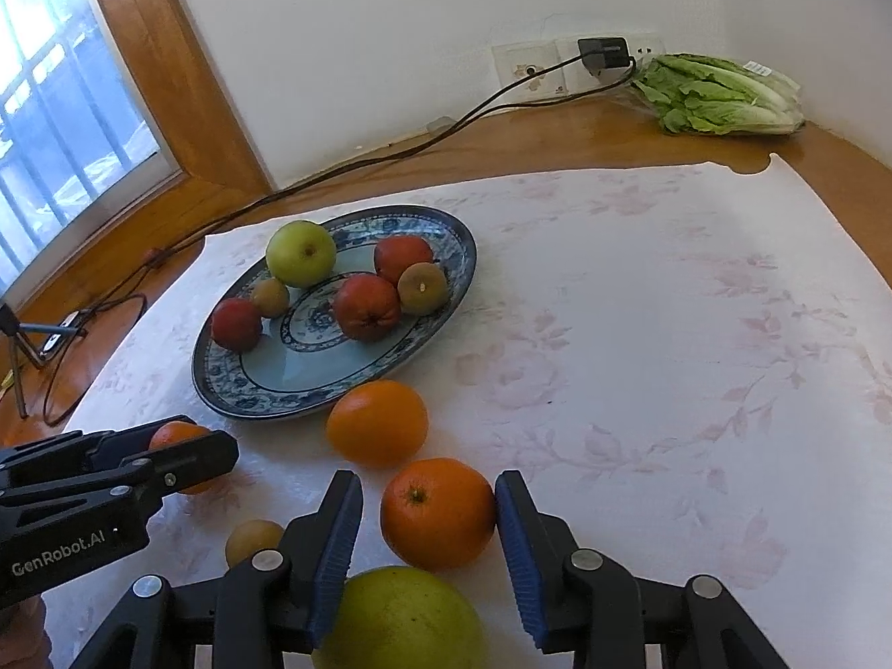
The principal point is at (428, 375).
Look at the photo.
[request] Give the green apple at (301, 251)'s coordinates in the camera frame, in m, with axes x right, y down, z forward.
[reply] (-0.077, -0.075, 0.227)
